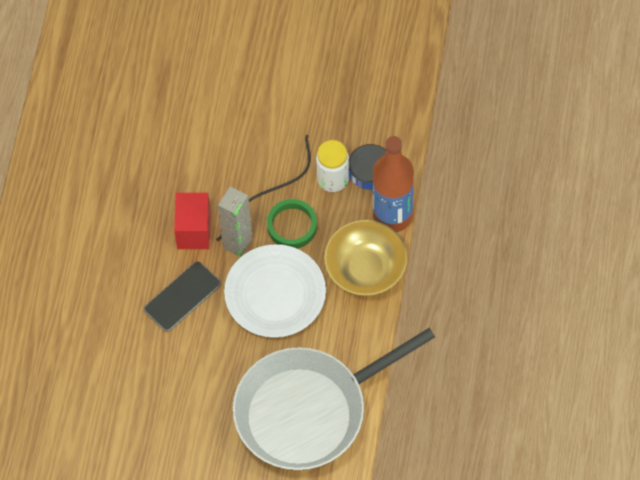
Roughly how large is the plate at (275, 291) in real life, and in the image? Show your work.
Physical size ≈ 18.6 cm
Opposite edges: (225, 291), (324, 291)
Size in the image = 324 − 225 = 99 px
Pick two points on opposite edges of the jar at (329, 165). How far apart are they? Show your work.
Physical size ≈ 5.9 cm
Opposite edges: (317, 166), (348, 165)
Size in the image = √((348 − 317)² + (166 − 165)²) = 31 px
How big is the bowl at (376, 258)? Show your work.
Physical size ≈ 15.3 cm
Opposite edges: (325, 258), (406, 258)
Size in the image = 406 − 325 = 81 px
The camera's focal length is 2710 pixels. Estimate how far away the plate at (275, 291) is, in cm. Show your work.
Distance from the camera = focal length × physical size ÷ size in the image = 2710 × 18.6 ÷ 99 = 509.2 cm
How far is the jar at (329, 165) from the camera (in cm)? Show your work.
Distance from the camera = focal length × physical size ÷ size in the image = 2710 × 5.9 ÷ 31 = 515.8 cm
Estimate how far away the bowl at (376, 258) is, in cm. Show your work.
Distance from the camera = focal length × physical size ÷ size in the image = 2710 × 15.3 ÷ 81 = 511.9 cm
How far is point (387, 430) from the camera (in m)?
5.968
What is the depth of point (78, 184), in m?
5.230
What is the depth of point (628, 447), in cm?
594.0
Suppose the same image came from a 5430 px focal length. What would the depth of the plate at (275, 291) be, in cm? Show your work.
Distance from the camera = focal length × physical size ÷ size in the image = 5430 × 18.6 ÷ 99 = 1020.2 cm
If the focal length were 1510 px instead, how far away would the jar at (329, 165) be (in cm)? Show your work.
Distance from the camera = focal length × physical size ÷ size in the image = 1510 × 5.9 ÷ 31 = 287.4 cm
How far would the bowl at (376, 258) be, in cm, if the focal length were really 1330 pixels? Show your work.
Distance from the camera = focal length × physical size ÷ size in the image = 1330 × 15.3 ÷ 81 = 251.2 cm
